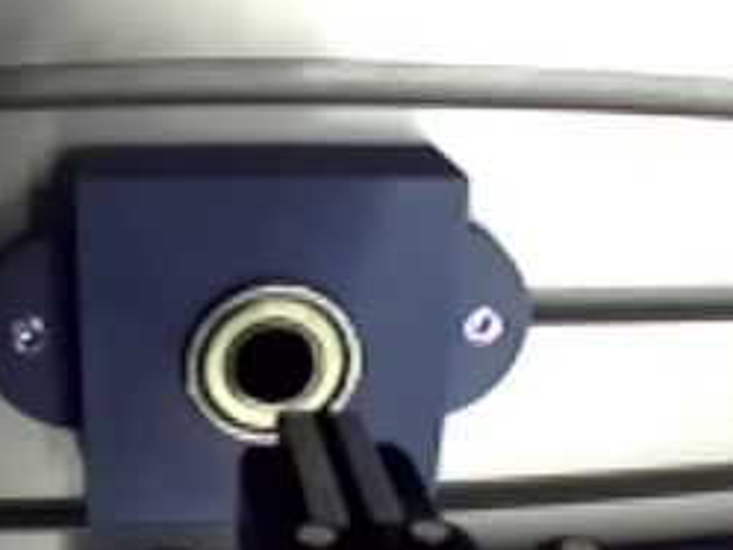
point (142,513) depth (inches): 8.9
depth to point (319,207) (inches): 8.4
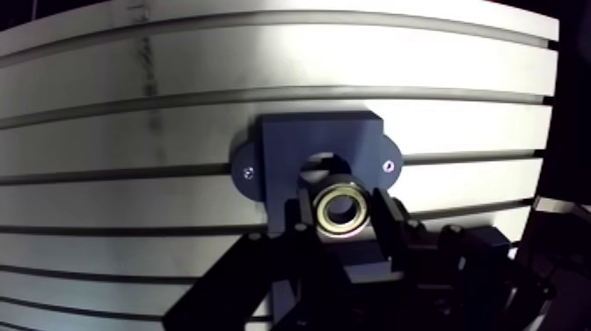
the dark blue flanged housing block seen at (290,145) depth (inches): 8.0
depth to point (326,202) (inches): 6.9
